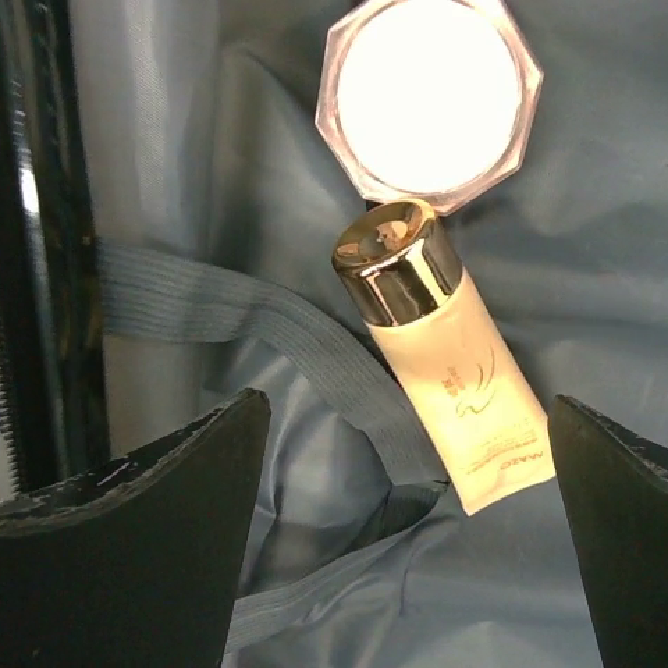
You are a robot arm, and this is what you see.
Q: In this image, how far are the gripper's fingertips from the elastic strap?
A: Approx. 5.6 cm
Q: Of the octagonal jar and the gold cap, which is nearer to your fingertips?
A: The gold cap
